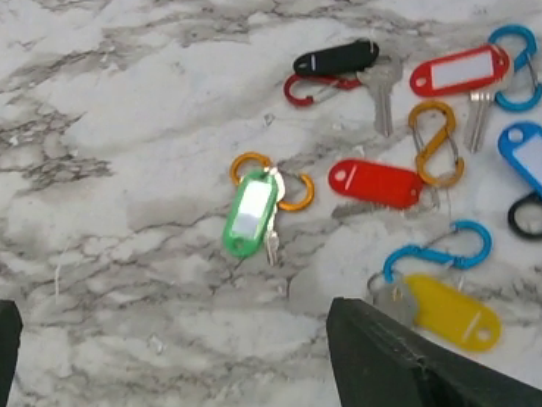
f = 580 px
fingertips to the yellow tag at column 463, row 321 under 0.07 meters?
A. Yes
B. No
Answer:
B.
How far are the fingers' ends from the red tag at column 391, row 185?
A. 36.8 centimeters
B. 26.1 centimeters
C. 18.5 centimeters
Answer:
C.
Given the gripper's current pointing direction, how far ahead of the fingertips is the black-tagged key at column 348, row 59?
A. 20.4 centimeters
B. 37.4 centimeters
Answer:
A.
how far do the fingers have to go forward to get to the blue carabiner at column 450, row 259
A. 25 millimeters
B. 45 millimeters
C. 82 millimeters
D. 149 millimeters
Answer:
C.
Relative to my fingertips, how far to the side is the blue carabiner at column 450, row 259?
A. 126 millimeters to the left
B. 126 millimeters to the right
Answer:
B.
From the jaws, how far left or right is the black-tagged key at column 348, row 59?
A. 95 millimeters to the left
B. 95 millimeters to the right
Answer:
B.
